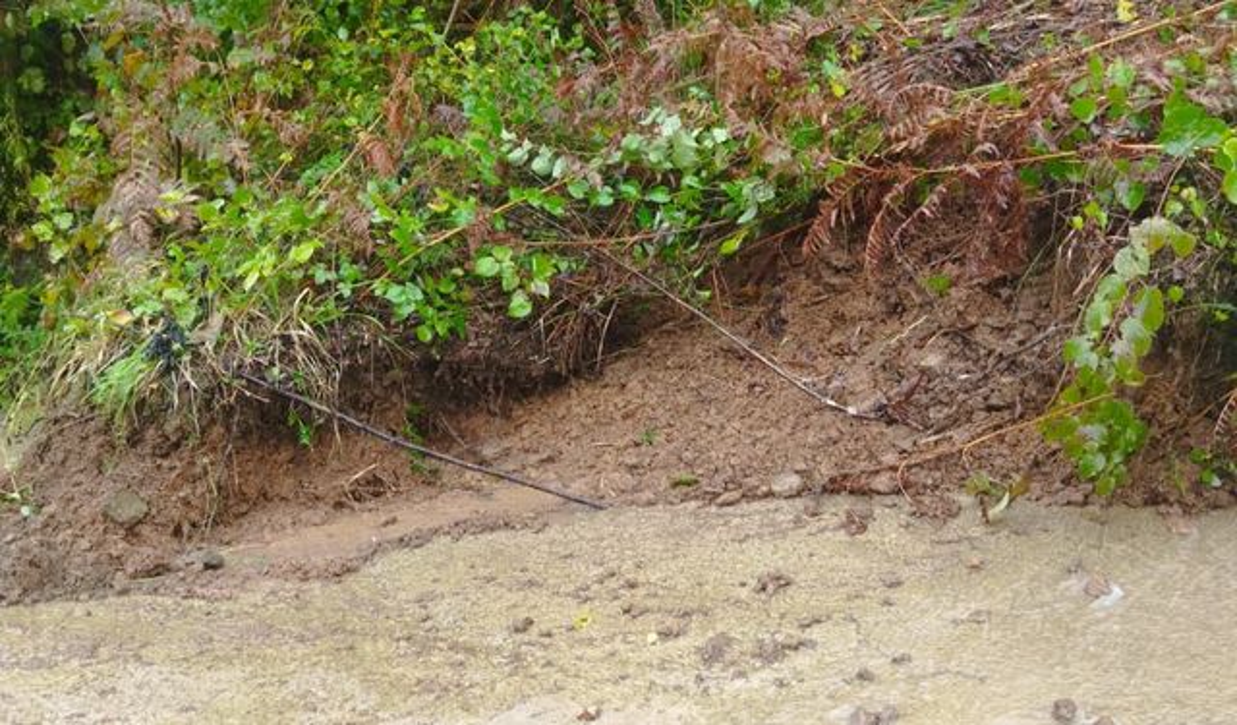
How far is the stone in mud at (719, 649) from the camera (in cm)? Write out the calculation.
Endpoints: (699, 649), (731, 649)
Actual size ≈ 6.3 cm
Apparent size = 731 − 699 = 32 px
Focal length ≈ 1400 px
Distance = focal length × actual size / apparent size = 1400 × 6.3 / 32 = 275.6 cm
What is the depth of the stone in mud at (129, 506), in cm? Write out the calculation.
Endpoints: (103, 508), (150, 508)
Actual size ≈ 12.9 cm
Apparent size = 150 − 103 = 47 px
Distance = focal length × actual size / apparent size = 1400 × 12.9 / 47 = 384.3 cm
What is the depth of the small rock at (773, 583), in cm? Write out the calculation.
Endpoints: (753, 591), (790, 575)
Actual size ≈ 8.5 cm
Apparent size = √((790 − 753)² + (591 − 575)²) = 40 px
Distance = focal length × actual size / apparent size = 1400 × 8.5 / 40 = 297.5 cm
